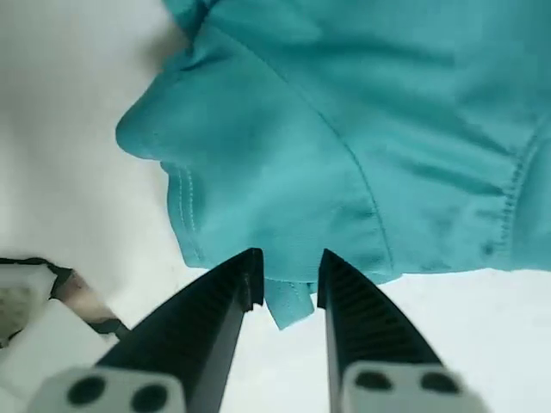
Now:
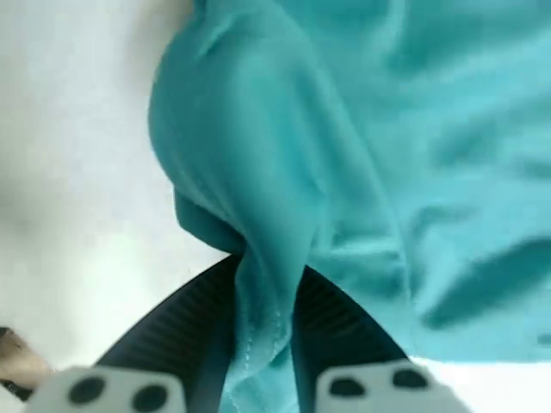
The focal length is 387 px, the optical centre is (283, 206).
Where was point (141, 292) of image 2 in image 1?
[166, 239]
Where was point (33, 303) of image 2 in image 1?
[91, 250]
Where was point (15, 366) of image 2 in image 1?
[77, 300]
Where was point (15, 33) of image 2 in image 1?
[75, 62]
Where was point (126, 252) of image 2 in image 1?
[153, 210]
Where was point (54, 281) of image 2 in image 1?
[105, 233]
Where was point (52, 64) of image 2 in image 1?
[99, 81]
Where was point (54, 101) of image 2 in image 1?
[102, 105]
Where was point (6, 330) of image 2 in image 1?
[71, 272]
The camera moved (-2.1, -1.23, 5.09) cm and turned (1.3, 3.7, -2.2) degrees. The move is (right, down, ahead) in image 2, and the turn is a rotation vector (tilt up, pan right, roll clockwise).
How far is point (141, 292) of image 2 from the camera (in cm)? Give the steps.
In image 1: (166, 239)
Lens distortion: small
Without the rotation = (166, 239) rotated by (-1.3, -3.7, 2.2) degrees = (136, 244)
Parallax in y = 244 - 292 = -48 px
Pixels from centre = 244 - 206 = 38 px
Depth = (focal length · move down - pixels from centre · move ahead) / parallax = (387 · (-1.23) - 38 · 5.09) / (-48) = (-476.01 - 193.42) / (-48) = -669.43 / (-48) = 13.9 cm
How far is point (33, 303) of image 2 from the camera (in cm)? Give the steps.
In image 1: (91, 250)
Lens distortion: small
Without the rotation = (91, 250) rotated by (-1.3, -3.7, 2.2) degrees = (56, 252)
Parallax in y = 252 - 303 = -51 px
Pixels from centre = 252 - 206 = 46 px
Depth = (focal length · move down - pixels from centre · move ahead) / parallax = (387 · (-1.23) - 46 · 5.09) / (-51) = (-476.01 - 234.14) / (-51) = -710.15 / (-51) = 13.9 cm
